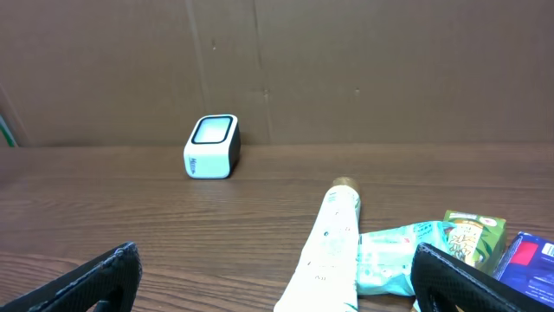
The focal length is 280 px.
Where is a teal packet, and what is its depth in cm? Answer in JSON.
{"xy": [387, 246], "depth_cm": 29.4}
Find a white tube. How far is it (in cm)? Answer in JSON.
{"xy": [320, 290], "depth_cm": 25.6}
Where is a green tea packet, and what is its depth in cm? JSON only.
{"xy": [478, 234], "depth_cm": 26.4}
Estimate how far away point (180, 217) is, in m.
0.432
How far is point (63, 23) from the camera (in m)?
0.660
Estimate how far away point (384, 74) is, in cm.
54.3
